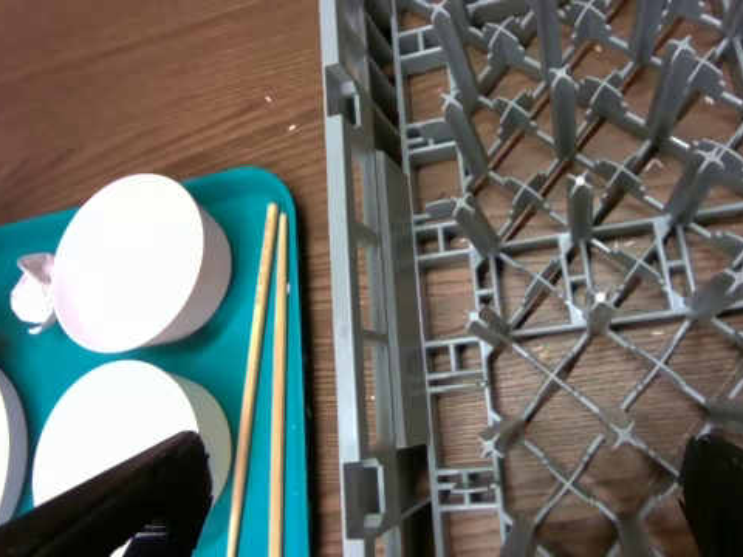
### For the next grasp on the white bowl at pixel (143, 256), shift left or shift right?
left

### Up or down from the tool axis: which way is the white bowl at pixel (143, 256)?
down

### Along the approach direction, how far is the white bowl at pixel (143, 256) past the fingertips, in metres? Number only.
0.258

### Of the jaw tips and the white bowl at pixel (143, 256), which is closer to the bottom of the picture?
the jaw tips

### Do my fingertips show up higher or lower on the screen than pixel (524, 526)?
higher

